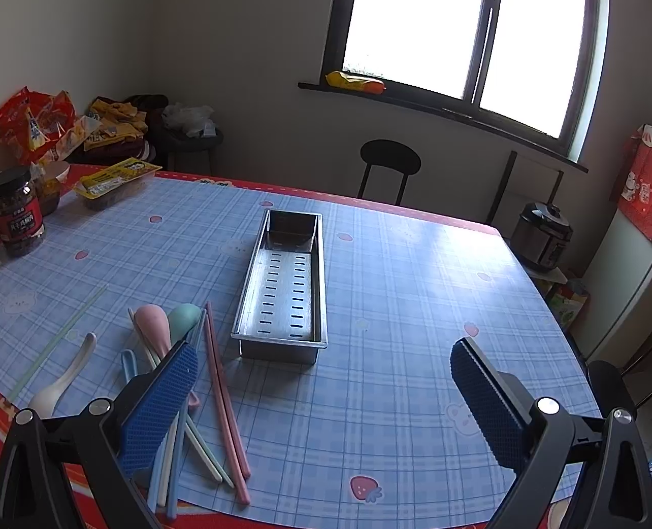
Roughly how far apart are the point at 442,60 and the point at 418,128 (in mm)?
390

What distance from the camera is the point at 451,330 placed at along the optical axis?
404 millimetres

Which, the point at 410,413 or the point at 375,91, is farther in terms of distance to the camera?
the point at 375,91

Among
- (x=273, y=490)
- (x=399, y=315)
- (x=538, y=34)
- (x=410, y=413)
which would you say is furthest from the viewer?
(x=538, y=34)

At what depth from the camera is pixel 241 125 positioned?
1280 millimetres

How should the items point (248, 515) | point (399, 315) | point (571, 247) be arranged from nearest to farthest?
1. point (248, 515)
2. point (399, 315)
3. point (571, 247)

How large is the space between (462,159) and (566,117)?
0.770 metres

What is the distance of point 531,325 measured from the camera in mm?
428

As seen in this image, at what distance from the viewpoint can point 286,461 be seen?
23.7 cm

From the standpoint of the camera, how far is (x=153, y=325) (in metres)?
0.299

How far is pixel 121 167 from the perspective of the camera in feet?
1.913

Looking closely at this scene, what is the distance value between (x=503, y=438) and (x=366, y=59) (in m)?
1.506

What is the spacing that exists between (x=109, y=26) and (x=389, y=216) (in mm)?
1290

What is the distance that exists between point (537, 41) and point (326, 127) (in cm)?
124.2

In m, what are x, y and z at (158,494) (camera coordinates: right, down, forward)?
(-0.130, 0.183, 0.168)

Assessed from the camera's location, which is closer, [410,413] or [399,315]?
[410,413]

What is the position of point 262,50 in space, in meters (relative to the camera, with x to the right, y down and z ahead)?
(-0.272, -0.918, 1.095)

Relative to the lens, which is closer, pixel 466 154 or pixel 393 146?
pixel 393 146

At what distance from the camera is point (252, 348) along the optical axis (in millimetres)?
312

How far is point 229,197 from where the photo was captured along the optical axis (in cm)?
62.7

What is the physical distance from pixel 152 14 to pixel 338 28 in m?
0.897

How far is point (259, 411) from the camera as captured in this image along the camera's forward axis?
0.274 meters

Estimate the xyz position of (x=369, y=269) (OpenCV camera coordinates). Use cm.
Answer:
(6.9, 0.8, 49.4)
